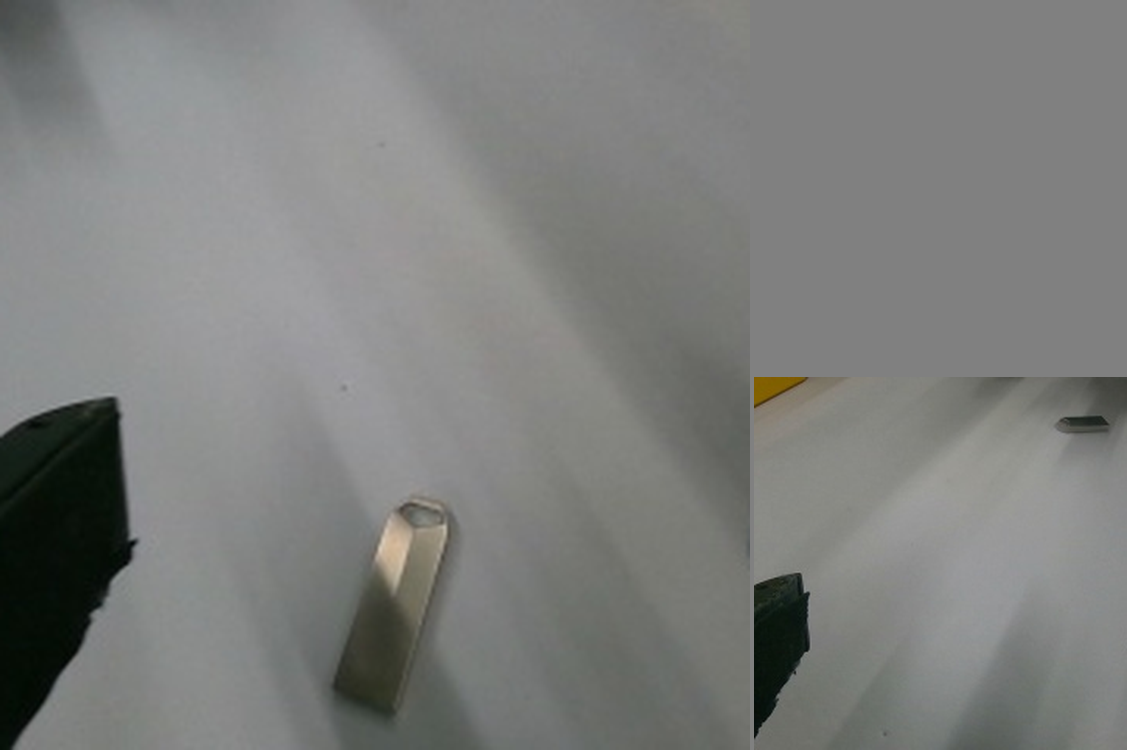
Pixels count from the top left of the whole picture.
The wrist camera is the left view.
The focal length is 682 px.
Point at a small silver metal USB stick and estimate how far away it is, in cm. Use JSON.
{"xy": [392, 611], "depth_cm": 12.6}
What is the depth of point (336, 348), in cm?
15.7
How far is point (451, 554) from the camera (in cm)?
13.2
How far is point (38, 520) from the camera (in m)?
0.068
